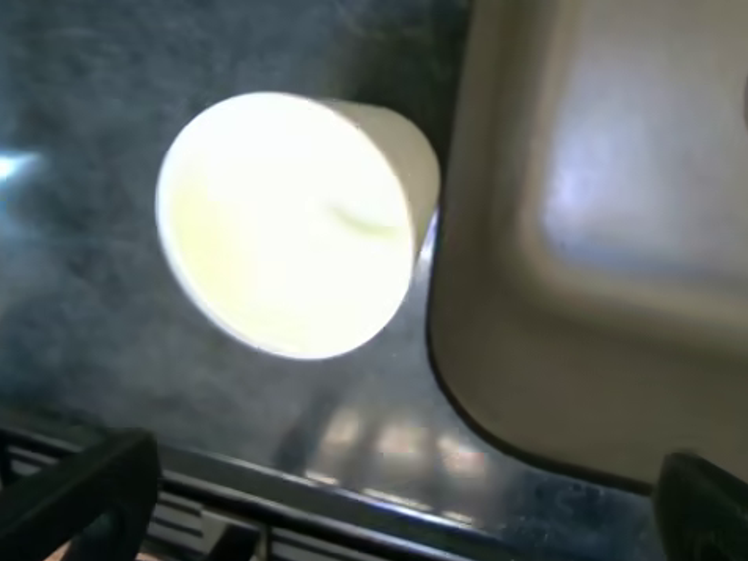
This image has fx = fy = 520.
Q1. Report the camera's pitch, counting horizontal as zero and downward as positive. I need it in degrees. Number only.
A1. 61

